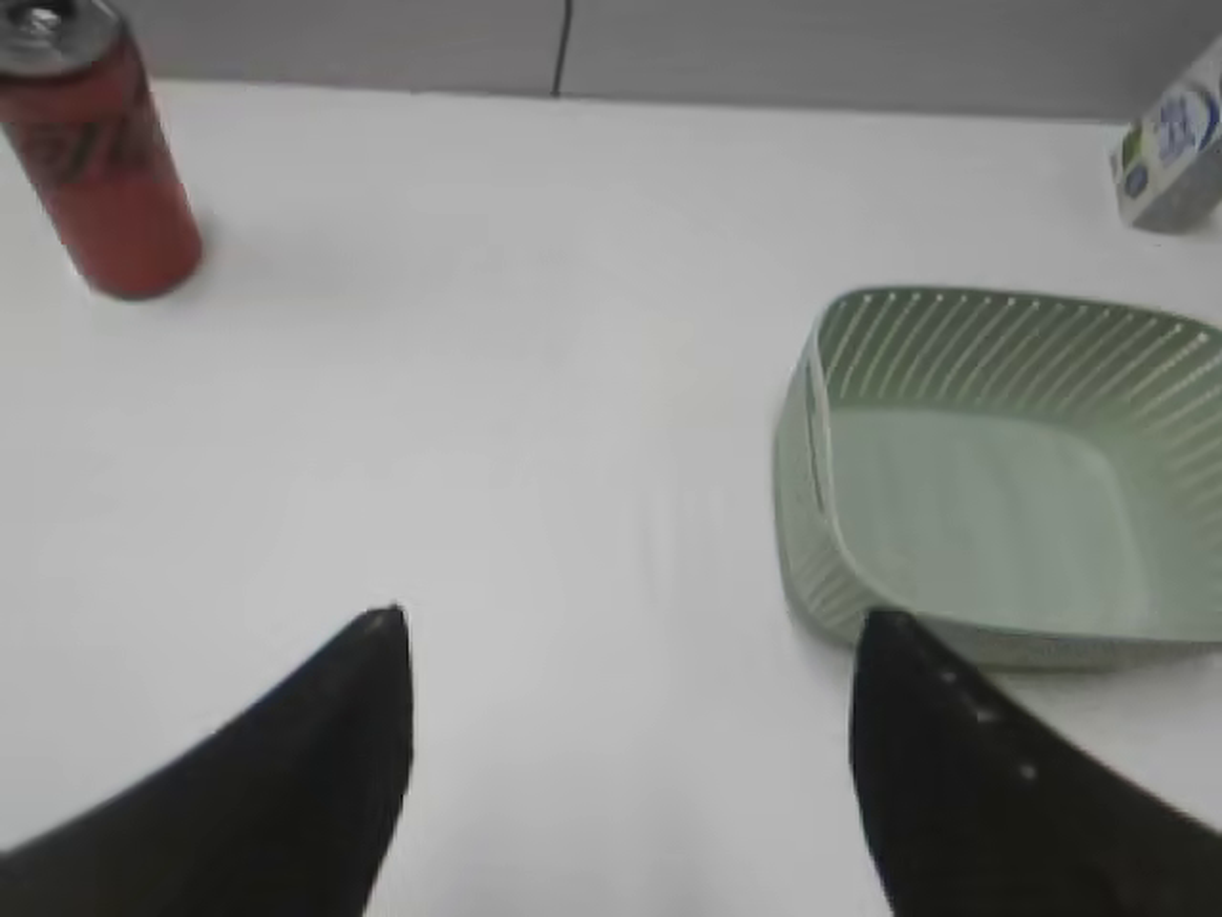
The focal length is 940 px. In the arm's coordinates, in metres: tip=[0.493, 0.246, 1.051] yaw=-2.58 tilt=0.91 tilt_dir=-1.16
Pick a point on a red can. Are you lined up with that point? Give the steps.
Red can: at (102, 161)
Where the gripper would land, going straight down: (469, 879)
Error right in the picture ≈ -0.188 m
Error up in the picture ≈ 0.273 m
Picture right, in the arm's axes = (cos(yaw), sin(yaw)) = (cos(-2.58), sin(-2.58)) = (-0.846, -0.533)
Picture up, in the arm's axes = (-sin(yaw), cos(yaw)) = (0.533, -0.846)
Move = error right × picture right + error up × picture up = -0.188 × (-0.846, -0.533) + 0.273 × (0.533, -0.846) = (0.305, -0.131) m
Target = tip + move = (0.493, 0.246) + (0.305, -0.131) = (0.798, 0.115) m
Distance to move = √(0.305² + (-0.131)²) = 0.332 m
Lined up (within 0.02 m)? 0.332 ≥ 0.02, so no
